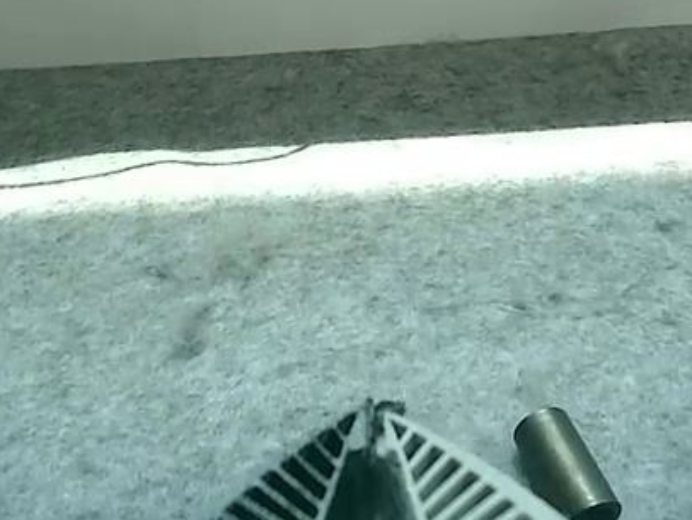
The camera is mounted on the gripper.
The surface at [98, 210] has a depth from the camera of 35.1cm.
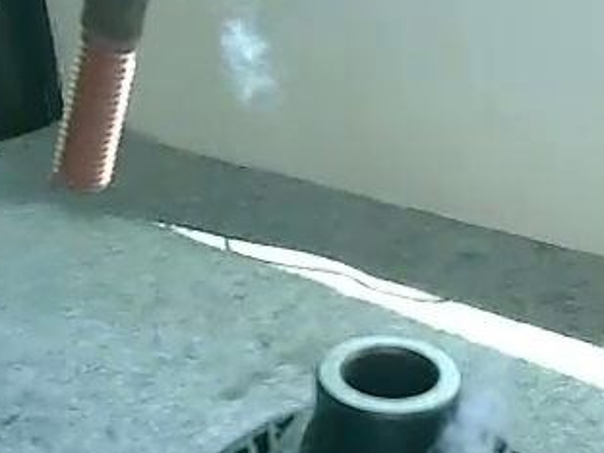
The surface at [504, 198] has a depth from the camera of 54.2cm.
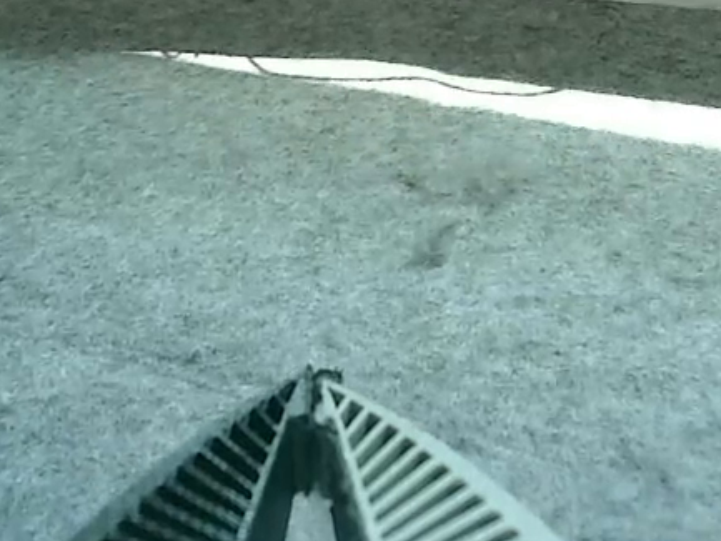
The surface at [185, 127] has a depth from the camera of 35.1cm.
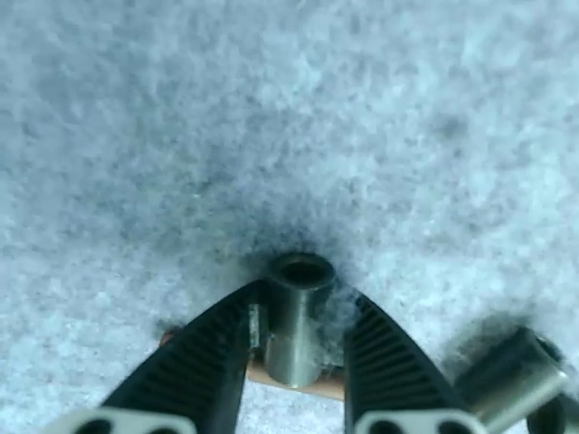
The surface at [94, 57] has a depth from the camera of 9.5cm.
